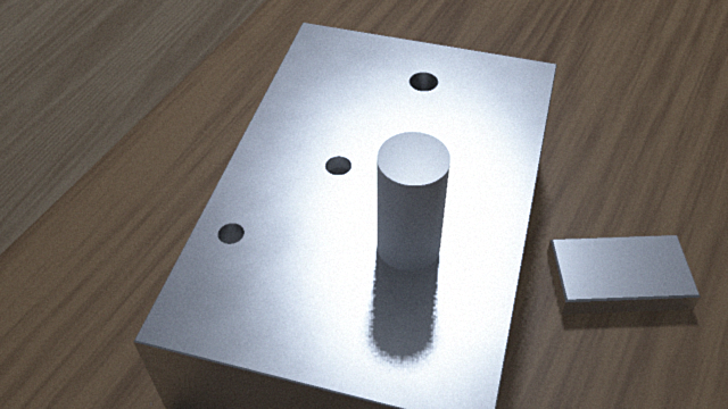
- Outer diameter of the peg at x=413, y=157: 2.3 cm
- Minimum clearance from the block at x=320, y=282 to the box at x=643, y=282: 1.2 cm
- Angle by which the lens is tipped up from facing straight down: 40 deg
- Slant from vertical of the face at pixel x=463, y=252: 90 deg
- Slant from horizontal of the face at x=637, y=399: 0 deg
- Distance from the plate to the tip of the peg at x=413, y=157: 4.4 cm
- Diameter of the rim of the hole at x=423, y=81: 1.2 cm
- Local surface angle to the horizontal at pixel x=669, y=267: 0 deg
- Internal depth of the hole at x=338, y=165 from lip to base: 0.7 cm
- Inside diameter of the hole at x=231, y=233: 0.9 cm
